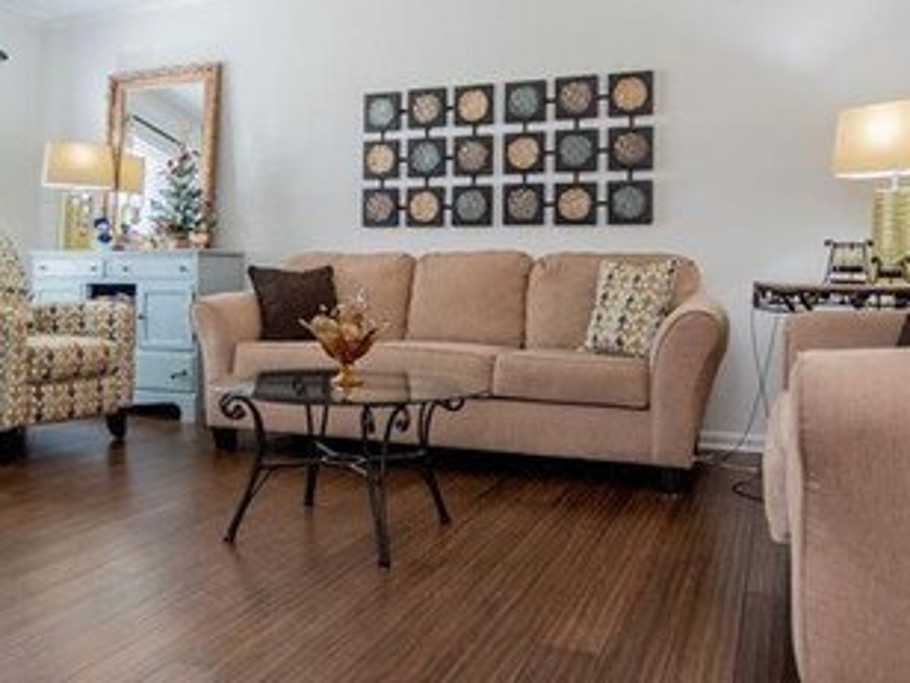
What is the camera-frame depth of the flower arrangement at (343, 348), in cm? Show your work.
Opposite edges: (320, 309), (360, 385)
Real size parallel to the image plane ≈ 27.6 cm
Apparent size = √((360 - 320)² + (385 - 309)²) = 86 px
Focal length ≈ 910 px
Depth = focal length × real size / apparent size = 910 × 27.6 / 86 = 292.0 cm
